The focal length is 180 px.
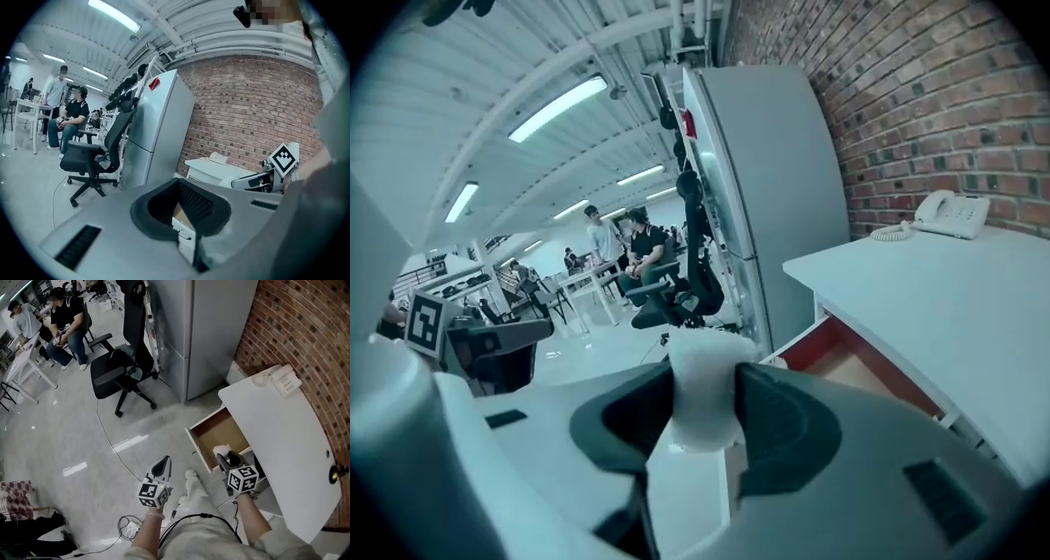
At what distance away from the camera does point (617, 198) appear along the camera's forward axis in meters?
3.659

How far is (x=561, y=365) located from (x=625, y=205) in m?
3.428

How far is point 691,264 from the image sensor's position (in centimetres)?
91.4

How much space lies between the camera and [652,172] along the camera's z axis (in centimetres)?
352.4

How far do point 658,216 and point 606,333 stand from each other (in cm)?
286.0

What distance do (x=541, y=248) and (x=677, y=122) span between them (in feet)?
14.937

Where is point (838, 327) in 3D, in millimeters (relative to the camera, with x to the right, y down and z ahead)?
(297, 104, 315)

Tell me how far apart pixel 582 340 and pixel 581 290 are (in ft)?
2.129

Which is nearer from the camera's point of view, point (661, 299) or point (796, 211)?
point (796, 211)

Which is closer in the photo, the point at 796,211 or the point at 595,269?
the point at 796,211

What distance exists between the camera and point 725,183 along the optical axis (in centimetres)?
59.2

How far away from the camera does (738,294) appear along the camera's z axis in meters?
1.146

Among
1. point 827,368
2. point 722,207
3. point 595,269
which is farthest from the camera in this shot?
point 595,269

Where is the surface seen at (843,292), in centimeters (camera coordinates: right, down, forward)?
(18.5, 1.6, 19.0)

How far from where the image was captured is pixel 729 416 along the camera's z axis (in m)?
0.091

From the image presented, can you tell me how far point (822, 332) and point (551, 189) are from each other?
458.4cm

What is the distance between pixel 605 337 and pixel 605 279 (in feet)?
2.823

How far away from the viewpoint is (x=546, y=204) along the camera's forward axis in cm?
326.9

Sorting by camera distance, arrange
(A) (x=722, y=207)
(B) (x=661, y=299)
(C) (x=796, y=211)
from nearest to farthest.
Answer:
(C) (x=796, y=211) < (A) (x=722, y=207) < (B) (x=661, y=299)

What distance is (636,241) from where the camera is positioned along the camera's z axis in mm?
2146

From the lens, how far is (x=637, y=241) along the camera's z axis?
2.136 m

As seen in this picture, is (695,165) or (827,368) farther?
(695,165)

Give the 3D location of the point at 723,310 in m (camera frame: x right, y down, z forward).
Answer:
(0.224, 0.288, 1.668)
